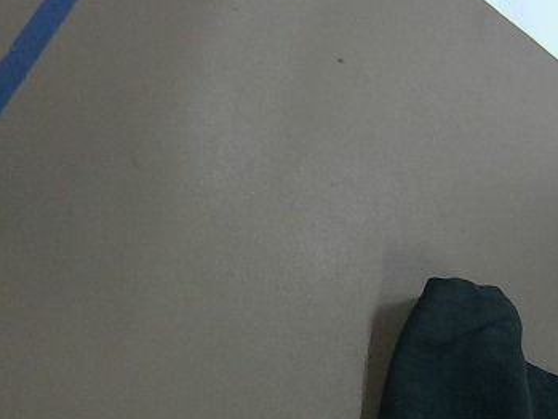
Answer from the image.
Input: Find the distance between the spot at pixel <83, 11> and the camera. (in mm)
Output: The spot at pixel <83, 11> sits about 302 millimetres away.
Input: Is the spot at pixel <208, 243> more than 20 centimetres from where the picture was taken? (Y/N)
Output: Y
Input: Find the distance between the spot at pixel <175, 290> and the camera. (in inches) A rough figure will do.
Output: That's 11 inches.
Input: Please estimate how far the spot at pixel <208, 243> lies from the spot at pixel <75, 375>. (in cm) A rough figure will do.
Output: The distance is about 7 centimetres.
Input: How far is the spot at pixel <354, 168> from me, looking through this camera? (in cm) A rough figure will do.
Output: About 35 centimetres.
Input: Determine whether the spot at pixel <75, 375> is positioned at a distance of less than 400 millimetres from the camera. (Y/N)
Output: Y
